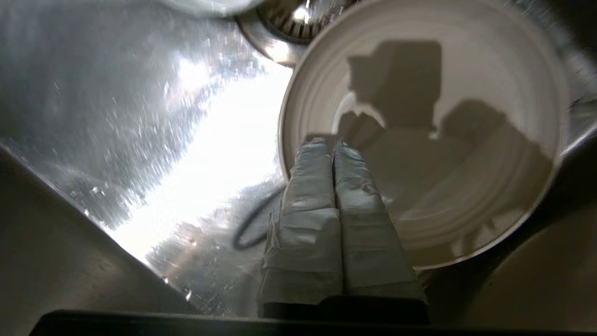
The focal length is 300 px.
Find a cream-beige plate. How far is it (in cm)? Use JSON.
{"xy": [427, 80], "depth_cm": 20.4}
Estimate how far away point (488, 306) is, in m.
0.200
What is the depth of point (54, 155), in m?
0.246
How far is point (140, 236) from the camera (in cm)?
25.9
